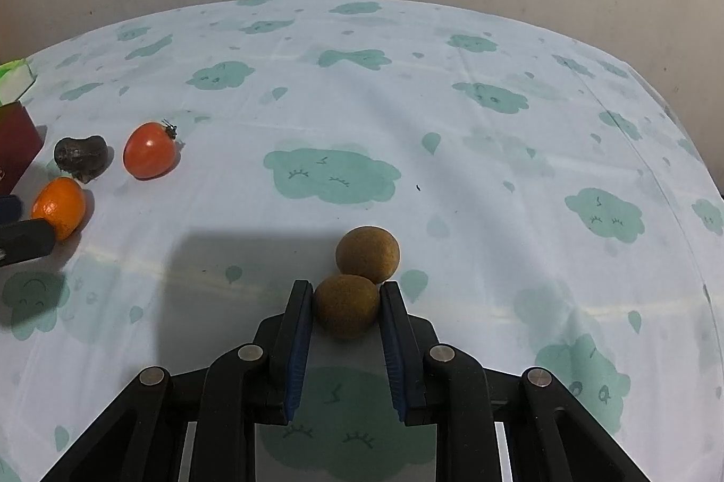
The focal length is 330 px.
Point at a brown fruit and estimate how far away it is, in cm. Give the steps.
Position in the image: (367, 252)
Endpoints: (338, 243), (398, 262)
Size in pixels = sqrt((398 - 338)^2 + (262 - 243)^2) = 63 px
True size ≈ 2.5 cm
Distance from the camera = focal length * true size / size in pixels = 330 * 2.5 / 63 = 13.1 cm
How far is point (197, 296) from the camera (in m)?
0.128
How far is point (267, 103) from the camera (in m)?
0.220
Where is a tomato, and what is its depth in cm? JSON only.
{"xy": [151, 147], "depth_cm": 15.9}
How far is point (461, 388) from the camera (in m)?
0.064
